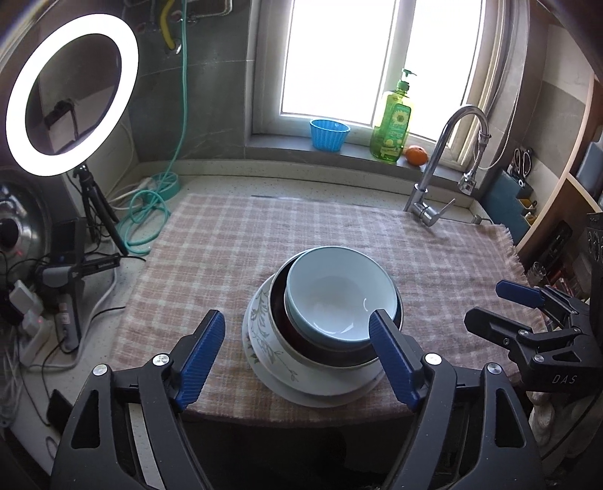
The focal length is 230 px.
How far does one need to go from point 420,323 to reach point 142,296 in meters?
0.450

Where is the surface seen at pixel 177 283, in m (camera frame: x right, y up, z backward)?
(-0.191, -0.053, -0.332)

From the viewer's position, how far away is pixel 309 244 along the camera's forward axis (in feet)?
1.367

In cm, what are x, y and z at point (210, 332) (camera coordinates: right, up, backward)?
(-3.9, -3.7, -9.5)

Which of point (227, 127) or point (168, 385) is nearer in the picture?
point (168, 385)

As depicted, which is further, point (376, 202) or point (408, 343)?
point (376, 202)

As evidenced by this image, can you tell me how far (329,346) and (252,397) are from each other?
14.3 centimetres

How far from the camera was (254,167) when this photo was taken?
59.9cm

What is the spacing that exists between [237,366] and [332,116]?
705 mm

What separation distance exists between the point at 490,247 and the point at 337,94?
63.4 cm

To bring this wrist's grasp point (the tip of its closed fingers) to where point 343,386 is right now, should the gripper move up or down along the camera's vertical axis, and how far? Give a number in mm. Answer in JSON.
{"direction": "down", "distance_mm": 106}

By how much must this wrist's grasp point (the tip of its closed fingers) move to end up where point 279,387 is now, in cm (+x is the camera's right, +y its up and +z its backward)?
(-2.0, -11.7, -9.3)

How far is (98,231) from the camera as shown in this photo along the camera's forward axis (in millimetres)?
352

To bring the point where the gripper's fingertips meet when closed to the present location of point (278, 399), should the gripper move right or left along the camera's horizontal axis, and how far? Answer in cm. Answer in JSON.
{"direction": "left", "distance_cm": 2.3}

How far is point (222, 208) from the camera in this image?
18.19 inches

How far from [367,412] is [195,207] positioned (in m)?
0.480

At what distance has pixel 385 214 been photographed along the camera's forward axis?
1.676 feet

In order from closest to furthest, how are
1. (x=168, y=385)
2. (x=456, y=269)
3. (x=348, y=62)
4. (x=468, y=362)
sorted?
1. (x=168, y=385)
2. (x=468, y=362)
3. (x=456, y=269)
4. (x=348, y=62)

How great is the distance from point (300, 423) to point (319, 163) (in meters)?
0.589

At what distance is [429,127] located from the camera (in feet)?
2.161

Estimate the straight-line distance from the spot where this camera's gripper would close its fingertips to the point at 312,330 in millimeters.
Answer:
56

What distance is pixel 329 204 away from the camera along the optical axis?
512 mm

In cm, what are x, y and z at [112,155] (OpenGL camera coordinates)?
(-49.2, 25.2, -42.9)

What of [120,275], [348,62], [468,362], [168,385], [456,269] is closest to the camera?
[168,385]

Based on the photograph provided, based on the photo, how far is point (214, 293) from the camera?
331 millimetres

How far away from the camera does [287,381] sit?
21.7cm

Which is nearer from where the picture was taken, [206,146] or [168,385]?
[168,385]
